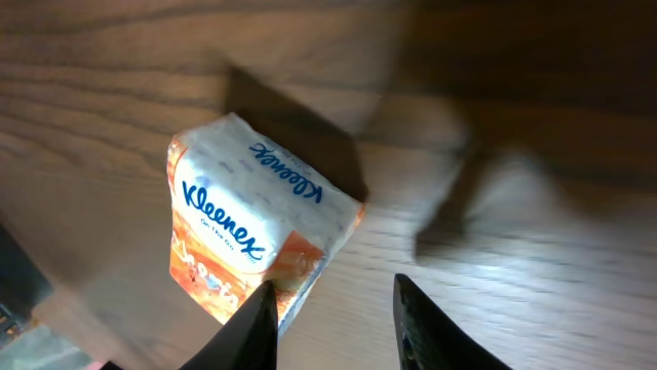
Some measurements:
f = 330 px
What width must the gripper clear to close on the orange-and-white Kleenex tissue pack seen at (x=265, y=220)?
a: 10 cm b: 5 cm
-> b
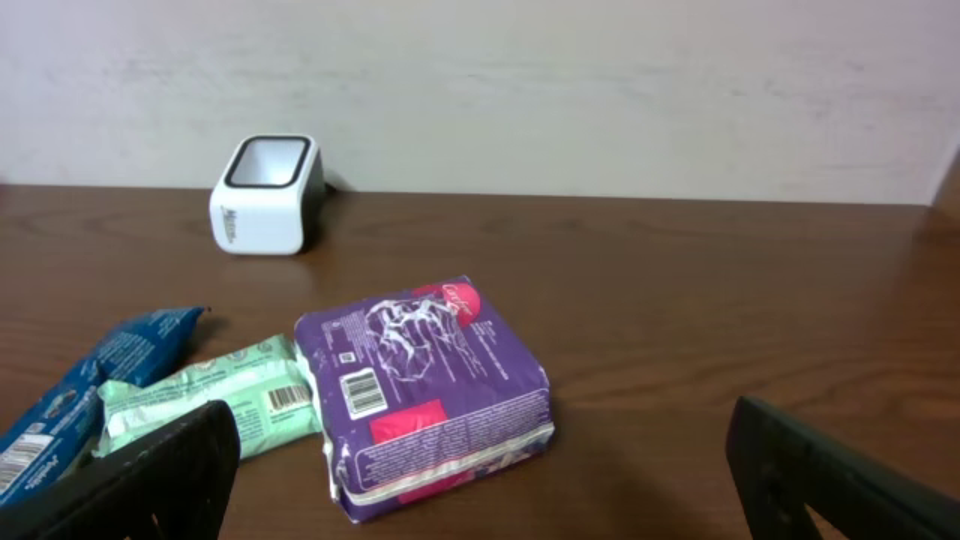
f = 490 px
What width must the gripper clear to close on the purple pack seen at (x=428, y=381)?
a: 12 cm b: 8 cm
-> a
